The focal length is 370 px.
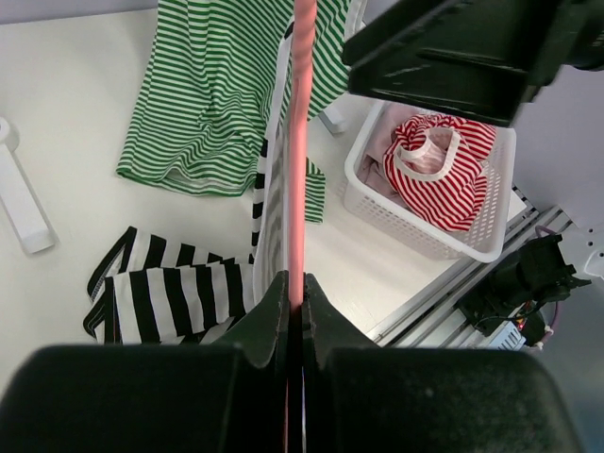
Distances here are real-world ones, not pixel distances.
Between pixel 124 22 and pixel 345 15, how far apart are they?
0.457 metres

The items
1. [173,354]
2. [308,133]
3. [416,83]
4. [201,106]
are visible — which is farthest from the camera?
[308,133]

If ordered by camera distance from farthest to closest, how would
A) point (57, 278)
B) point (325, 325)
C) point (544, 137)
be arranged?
point (544, 137)
point (57, 278)
point (325, 325)

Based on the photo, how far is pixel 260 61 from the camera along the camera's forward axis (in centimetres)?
56.7

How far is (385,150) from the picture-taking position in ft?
1.950

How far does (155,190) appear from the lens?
524 millimetres

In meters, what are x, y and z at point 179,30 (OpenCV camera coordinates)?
(-0.182, -0.293, 0.536)

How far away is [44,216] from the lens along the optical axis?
1.494 feet

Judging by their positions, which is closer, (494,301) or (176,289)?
(176,289)

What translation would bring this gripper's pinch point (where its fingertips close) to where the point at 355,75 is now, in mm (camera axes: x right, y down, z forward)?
(27, -93, 26)

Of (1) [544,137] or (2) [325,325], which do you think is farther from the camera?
(1) [544,137]

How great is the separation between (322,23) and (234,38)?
0.192 metres

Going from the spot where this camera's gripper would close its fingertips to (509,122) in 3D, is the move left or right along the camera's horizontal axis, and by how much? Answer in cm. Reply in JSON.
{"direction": "right", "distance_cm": 10.4}

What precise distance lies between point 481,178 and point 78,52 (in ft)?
2.333

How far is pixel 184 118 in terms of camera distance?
58.3 cm

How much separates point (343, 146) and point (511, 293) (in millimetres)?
376

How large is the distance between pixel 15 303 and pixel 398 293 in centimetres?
50.1

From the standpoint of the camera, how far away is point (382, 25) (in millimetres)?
173

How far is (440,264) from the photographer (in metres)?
0.626

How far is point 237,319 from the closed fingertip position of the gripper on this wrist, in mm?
350

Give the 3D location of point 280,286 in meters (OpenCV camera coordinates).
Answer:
(-0.007, 0.018, 0.119)

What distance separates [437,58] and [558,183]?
783 millimetres

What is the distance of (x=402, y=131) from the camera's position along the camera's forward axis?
1.994 ft

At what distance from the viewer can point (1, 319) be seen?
39.8cm

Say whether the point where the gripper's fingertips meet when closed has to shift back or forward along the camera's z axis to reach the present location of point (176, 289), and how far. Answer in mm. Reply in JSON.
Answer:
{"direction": "forward", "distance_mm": 319}

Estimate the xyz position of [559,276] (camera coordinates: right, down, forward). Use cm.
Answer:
(35.3, 6.5, 50.2)

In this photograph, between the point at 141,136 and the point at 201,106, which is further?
the point at 201,106
